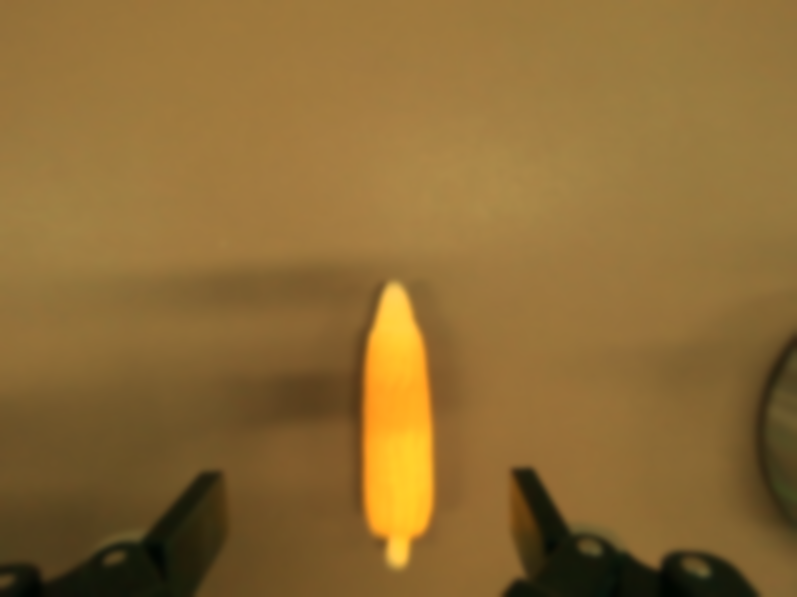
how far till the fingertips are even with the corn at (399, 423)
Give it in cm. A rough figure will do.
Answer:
15
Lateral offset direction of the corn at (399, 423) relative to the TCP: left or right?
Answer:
right
